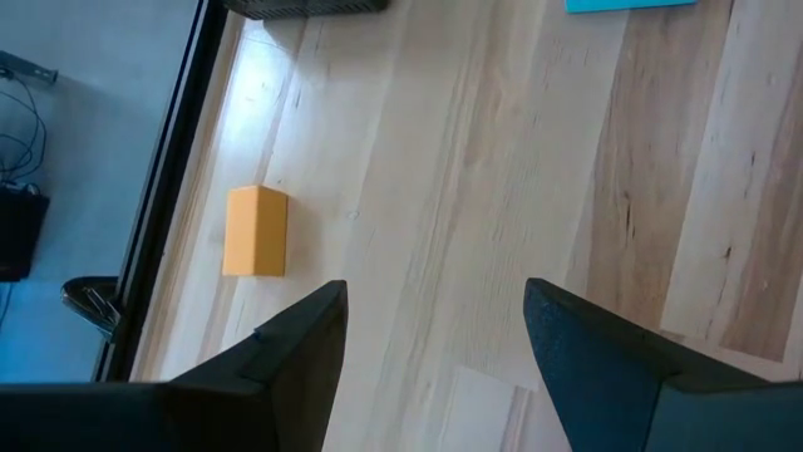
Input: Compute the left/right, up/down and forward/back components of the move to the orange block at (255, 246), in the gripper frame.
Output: 4.3 inches left, 1.8 inches down and 5.9 inches forward
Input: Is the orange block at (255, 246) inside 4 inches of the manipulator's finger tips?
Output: no
